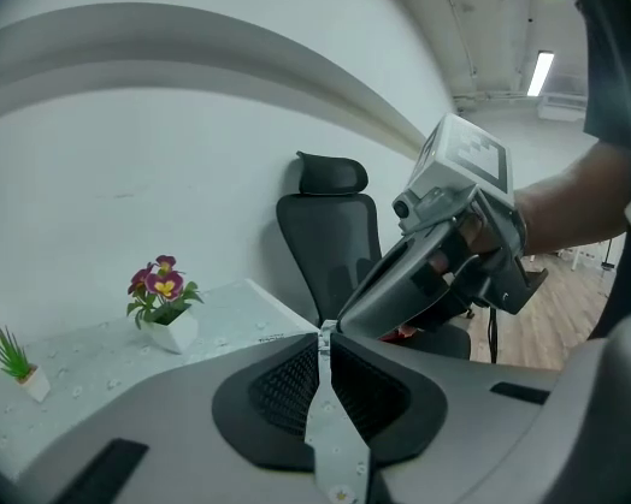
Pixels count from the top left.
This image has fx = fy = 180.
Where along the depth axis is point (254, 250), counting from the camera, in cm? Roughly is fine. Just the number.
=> 60
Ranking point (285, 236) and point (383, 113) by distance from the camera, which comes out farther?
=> point (383, 113)
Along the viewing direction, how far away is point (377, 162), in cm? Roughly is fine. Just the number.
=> 102
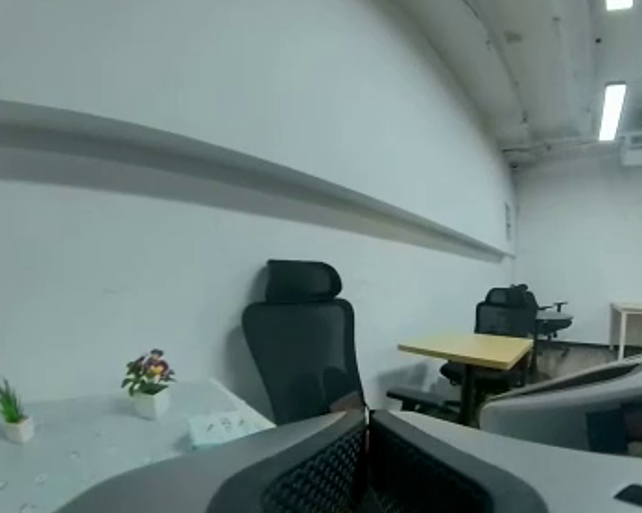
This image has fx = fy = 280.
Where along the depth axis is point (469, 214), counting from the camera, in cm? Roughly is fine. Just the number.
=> 238
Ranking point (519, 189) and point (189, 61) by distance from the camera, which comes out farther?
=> point (519, 189)
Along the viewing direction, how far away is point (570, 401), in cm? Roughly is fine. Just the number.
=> 8
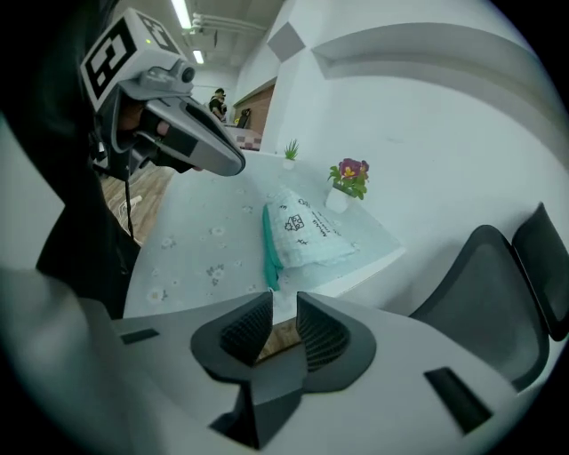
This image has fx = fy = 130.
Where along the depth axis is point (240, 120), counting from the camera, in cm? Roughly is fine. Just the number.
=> 235
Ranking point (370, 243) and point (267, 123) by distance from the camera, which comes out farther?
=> point (267, 123)
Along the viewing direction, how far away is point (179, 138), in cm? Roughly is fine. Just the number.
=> 8
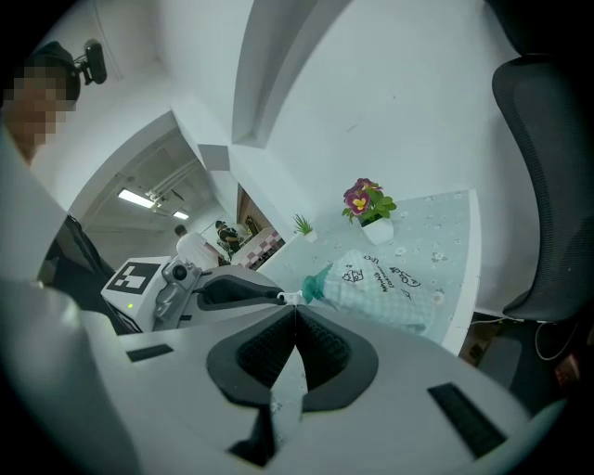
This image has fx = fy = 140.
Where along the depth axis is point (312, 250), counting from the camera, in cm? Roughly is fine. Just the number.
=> 52
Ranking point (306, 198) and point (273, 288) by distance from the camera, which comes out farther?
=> point (306, 198)
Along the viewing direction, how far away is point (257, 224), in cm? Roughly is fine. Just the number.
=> 296
